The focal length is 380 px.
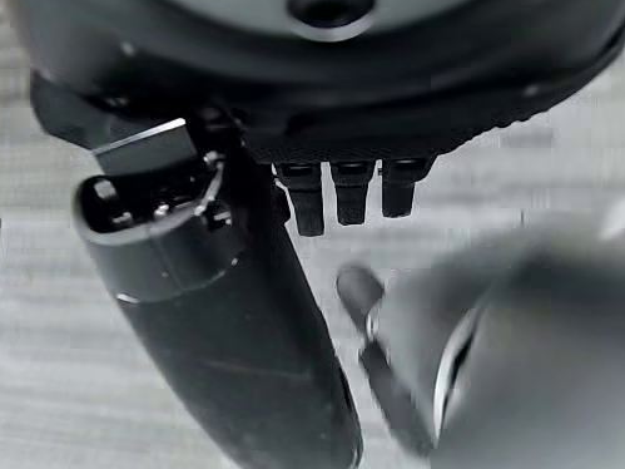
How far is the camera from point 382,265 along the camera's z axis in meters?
0.598

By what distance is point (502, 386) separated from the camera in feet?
0.306

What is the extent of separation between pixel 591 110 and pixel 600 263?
1.969ft

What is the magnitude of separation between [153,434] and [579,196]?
30.71 inches

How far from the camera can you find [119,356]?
0.672 m

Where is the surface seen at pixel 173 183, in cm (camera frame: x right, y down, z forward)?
(-2.2, -0.8, 6.1)

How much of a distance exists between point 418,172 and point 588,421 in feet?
0.235

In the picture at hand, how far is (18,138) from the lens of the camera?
0.805m

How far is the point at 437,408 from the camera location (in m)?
0.145

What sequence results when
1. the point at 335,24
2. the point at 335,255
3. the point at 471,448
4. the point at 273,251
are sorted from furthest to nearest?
1. the point at 335,255
2. the point at 471,448
3. the point at 273,251
4. the point at 335,24

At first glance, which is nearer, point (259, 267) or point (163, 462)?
point (259, 267)

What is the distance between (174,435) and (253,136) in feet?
2.324

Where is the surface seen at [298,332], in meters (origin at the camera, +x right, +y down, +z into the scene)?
(-0.003, 0.020, 0.075)

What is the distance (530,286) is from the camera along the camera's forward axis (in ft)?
0.356

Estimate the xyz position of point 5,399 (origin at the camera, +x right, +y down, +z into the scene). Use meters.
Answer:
(-0.621, 0.333, 0.737)

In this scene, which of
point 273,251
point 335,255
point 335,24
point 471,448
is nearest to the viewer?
point 335,24

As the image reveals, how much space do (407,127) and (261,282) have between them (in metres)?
0.037

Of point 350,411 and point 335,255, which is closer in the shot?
point 350,411

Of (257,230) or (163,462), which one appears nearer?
(257,230)

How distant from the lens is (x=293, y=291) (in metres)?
0.075

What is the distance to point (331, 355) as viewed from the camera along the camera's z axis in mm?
89

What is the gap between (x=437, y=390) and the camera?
0.145 m
